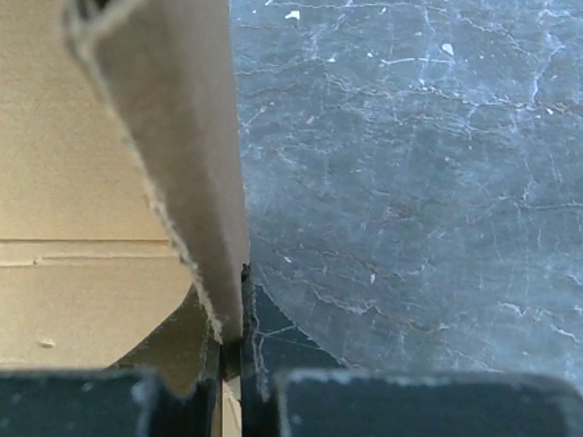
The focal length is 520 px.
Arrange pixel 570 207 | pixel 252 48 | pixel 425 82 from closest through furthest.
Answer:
pixel 570 207
pixel 425 82
pixel 252 48

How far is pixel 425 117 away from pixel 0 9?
0.965ft

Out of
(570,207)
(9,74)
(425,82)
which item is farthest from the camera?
(425,82)

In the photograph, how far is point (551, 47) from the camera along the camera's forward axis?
34.1 cm

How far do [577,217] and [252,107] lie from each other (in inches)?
8.82

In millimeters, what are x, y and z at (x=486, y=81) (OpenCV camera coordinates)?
(126, -89, 348)

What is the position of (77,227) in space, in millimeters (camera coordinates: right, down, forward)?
(-81, 3, 190)

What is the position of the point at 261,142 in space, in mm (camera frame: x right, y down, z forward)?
(-22, -56, 379)

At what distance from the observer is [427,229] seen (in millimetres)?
350

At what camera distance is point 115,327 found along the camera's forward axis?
194 mm

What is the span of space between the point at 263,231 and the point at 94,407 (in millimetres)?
342

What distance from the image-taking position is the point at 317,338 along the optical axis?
14.18 inches

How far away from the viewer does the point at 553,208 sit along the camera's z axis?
335mm

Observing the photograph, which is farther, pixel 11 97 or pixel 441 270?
pixel 441 270

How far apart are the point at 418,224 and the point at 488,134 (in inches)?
2.86

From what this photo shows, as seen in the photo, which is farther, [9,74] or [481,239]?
[481,239]

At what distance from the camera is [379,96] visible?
14.28 inches

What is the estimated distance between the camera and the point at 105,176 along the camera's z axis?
16.4 centimetres

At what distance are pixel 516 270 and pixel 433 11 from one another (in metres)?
0.180

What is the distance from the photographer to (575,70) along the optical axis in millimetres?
338

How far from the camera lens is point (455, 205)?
0.347 metres

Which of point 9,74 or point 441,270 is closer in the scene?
point 9,74

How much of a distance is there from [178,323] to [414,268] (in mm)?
274
